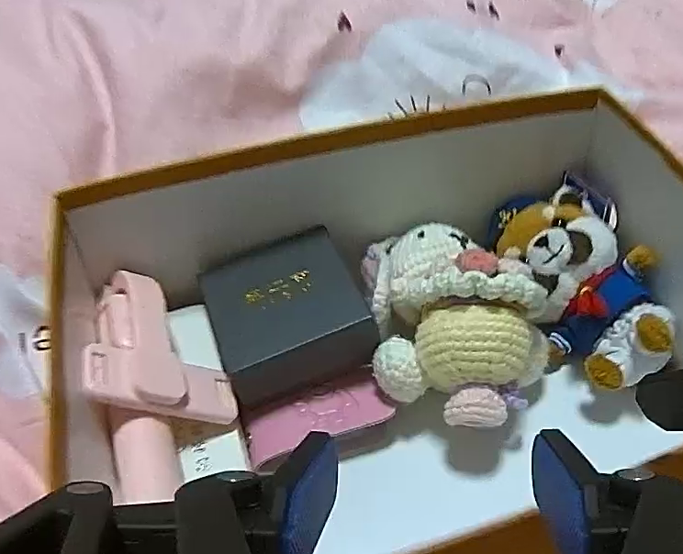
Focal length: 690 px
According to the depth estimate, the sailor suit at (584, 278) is 343 millimeters from the camera.
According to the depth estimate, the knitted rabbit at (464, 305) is 301 millimeters from the camera.
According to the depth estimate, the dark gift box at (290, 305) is 330 millimeters from the camera.
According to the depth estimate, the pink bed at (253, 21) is 462 millimeters from the camera.
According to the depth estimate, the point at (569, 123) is 361 millimeters from the camera.
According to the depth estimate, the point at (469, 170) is 367 millimeters from the camera.
